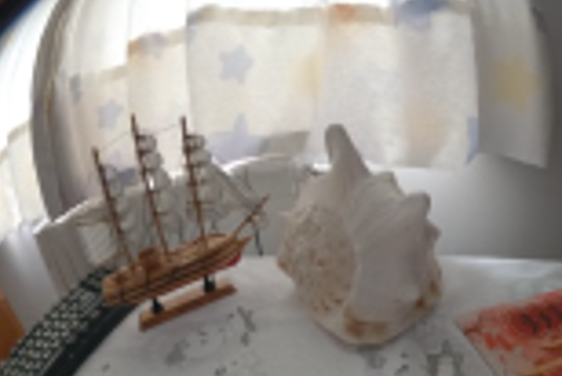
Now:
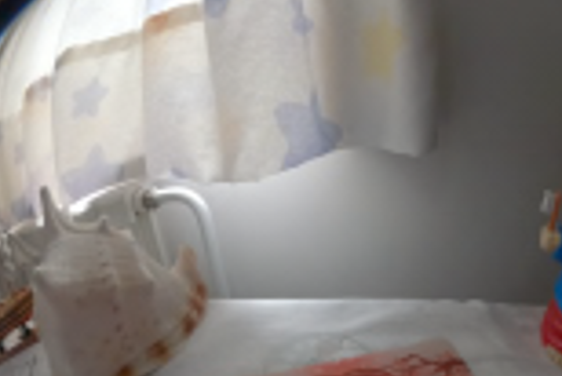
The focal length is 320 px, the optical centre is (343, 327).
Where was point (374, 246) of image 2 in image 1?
[493, 228]
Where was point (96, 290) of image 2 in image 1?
[426, 227]
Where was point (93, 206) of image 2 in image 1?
[245, 171]
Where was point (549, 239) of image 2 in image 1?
out of view
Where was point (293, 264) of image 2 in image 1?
hidden
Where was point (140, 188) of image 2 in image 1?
[296, 161]
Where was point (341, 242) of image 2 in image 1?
[470, 224]
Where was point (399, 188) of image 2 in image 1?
[515, 185]
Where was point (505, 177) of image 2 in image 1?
out of view
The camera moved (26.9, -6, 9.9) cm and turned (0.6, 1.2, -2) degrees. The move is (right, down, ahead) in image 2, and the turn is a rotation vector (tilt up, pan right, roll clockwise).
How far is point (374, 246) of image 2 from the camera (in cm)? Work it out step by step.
In image 1: (493, 228)
Lens distortion: too large to triangulate
Depth by eye ≈ 52.7 cm
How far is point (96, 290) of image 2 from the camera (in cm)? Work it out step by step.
In image 1: (426, 227)
Lens distortion: too large to triangulate
Depth by eye ≈ 19.1 cm
